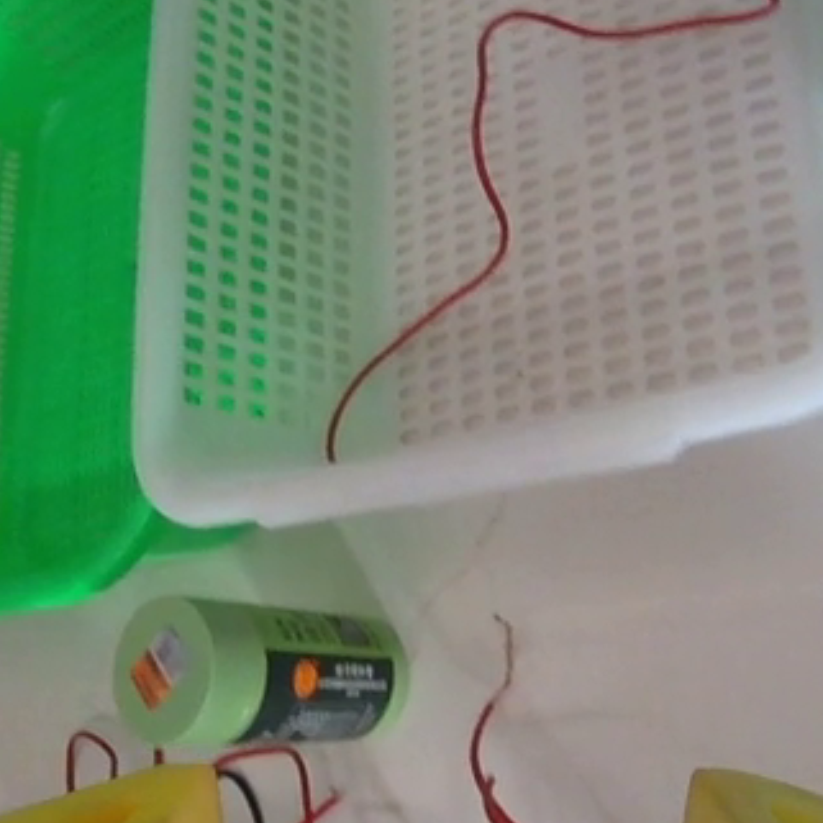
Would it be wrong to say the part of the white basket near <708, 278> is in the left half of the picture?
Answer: yes
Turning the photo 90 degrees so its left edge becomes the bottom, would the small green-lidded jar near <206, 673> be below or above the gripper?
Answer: below
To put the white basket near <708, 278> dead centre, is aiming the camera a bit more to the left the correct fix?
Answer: no
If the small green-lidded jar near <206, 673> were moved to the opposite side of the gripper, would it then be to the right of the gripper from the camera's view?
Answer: yes
